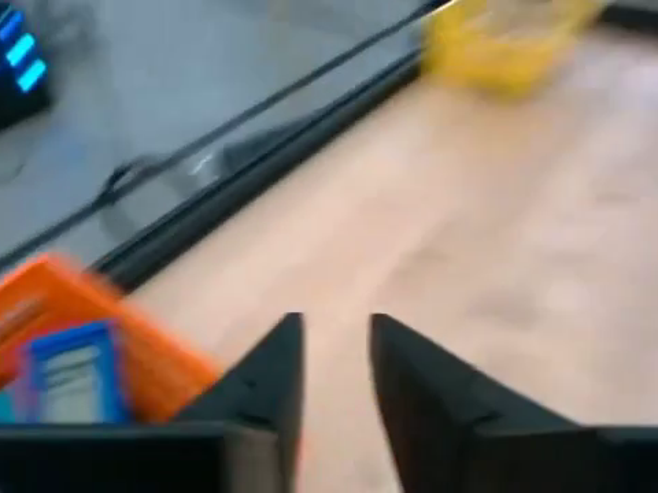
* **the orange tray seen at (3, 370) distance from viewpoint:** 7.2 in
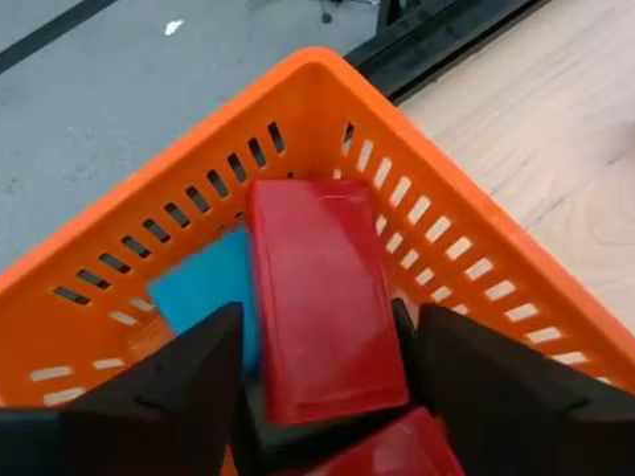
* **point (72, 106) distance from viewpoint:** 45.6 in
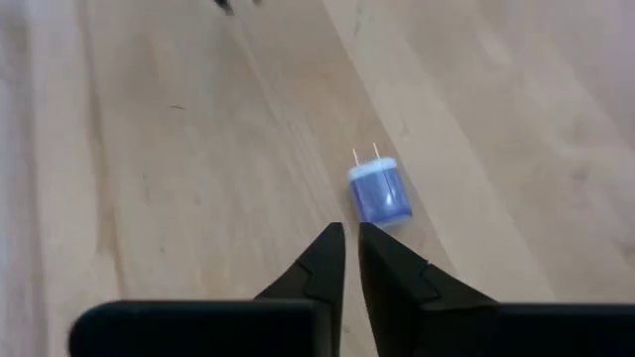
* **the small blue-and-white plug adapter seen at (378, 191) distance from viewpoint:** 6.8 in
